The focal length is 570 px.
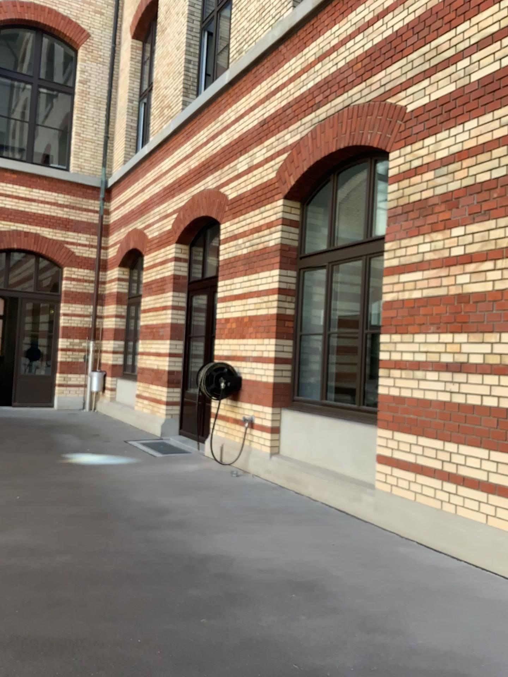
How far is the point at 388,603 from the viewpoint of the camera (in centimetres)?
318

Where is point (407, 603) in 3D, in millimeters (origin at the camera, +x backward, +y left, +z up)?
(-3182, -851, -1490)

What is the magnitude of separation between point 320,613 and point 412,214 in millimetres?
3056

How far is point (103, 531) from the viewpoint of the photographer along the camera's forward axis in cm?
423

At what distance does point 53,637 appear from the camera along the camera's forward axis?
8.98ft

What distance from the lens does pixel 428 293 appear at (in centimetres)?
439

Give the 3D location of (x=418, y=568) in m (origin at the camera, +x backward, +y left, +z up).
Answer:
(-3.69, -1.06, -1.50)

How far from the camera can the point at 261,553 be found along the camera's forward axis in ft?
12.9

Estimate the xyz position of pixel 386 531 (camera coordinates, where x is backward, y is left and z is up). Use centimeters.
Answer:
(-448, -103, -154)

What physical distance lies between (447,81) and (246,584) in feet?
12.7

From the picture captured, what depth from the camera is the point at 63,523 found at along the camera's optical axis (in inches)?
172

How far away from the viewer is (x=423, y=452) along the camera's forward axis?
432cm

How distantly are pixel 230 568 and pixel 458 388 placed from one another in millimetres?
2011

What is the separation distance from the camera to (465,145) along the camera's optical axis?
4152 millimetres

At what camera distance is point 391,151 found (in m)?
4.87

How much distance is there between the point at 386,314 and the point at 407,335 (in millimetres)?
314
